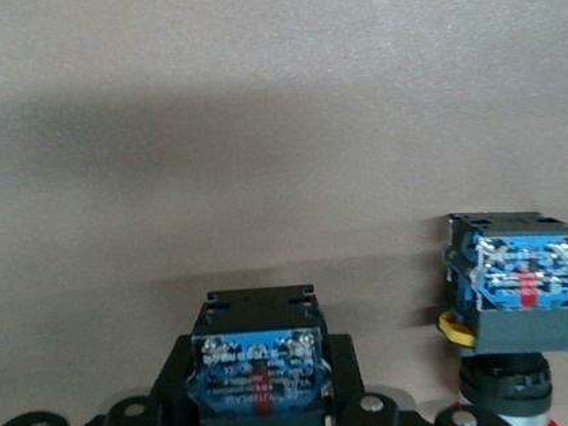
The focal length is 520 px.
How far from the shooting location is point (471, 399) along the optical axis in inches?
6.92

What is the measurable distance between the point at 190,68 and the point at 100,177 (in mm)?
47

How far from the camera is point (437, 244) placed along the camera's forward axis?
7.24 inches

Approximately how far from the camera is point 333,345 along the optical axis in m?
0.151

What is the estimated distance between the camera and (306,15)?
0.163 meters

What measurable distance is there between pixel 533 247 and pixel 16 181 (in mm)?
167

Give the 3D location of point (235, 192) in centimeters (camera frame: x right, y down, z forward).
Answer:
(-1.6, -0.7, 17.7)

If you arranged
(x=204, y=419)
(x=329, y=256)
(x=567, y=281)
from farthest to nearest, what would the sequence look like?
(x=329, y=256) > (x=567, y=281) > (x=204, y=419)

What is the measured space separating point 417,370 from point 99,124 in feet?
0.467

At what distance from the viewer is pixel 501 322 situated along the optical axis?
0.162 meters

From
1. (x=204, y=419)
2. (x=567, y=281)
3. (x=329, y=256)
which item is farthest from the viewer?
(x=329, y=256)

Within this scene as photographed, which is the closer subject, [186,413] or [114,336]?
[186,413]

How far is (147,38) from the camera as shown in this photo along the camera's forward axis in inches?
6.43

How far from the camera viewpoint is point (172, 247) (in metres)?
0.182

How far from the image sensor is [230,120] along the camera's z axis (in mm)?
171

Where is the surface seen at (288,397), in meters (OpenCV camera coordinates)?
(0.001, 0.047, 0.139)

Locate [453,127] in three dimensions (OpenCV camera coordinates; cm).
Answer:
(5.7, -2.9, 17.3)

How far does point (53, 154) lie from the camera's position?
17.2 centimetres

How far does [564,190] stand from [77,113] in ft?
0.551

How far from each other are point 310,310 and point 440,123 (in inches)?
3.02

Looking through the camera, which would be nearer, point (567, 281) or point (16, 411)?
point (567, 281)
